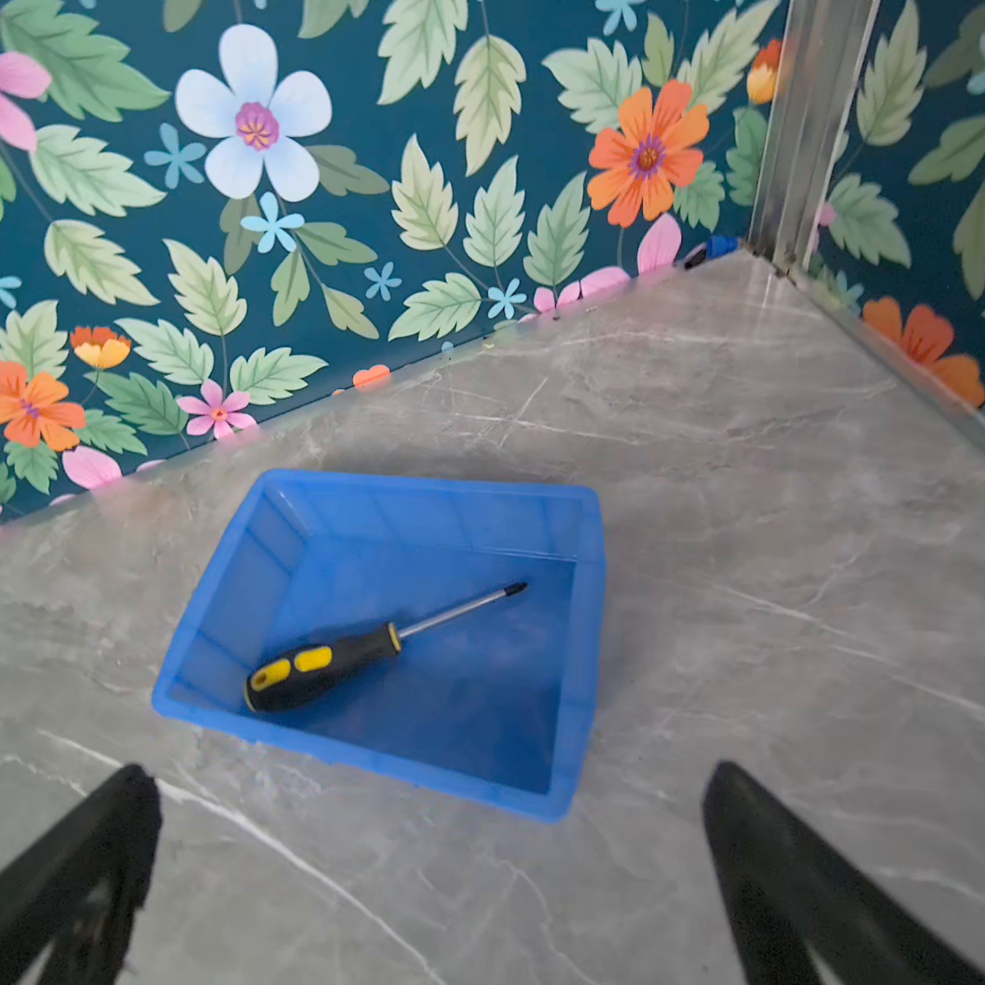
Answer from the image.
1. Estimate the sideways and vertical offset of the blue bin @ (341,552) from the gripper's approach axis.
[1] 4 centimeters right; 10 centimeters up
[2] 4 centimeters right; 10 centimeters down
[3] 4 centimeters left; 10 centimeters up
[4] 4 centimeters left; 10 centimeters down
[4]
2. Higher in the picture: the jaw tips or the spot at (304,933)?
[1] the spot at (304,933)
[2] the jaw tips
[2]
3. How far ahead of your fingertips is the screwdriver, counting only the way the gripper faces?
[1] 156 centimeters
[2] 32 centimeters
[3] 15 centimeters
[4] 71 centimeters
[3]
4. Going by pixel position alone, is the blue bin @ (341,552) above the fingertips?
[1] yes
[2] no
[1]
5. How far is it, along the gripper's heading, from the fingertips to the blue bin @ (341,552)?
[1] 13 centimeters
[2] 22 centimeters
[2]
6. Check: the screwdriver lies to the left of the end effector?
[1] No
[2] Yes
[2]
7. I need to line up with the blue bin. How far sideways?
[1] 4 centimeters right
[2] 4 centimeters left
[2]
